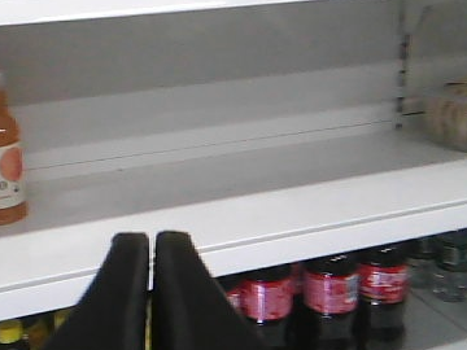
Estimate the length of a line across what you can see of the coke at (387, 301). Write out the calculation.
Physical size ≈ 6.7 cm
Opposite edges: (359, 300), (404, 303)
Size in pixels = √((404 - 359)² + (303 - 300)²) = 45 px
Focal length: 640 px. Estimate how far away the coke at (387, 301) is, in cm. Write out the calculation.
Depth = focal length · physical size / size in pixels = 640 · 6.7 / 45 = 95.3 cm
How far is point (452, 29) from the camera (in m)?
1.152
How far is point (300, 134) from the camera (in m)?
1.111
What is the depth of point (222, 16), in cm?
103.0
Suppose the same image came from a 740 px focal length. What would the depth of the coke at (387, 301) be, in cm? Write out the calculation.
Depth = focal length · physical size / size in pixels = 740 · 6.7 / 45 = 110.2 cm
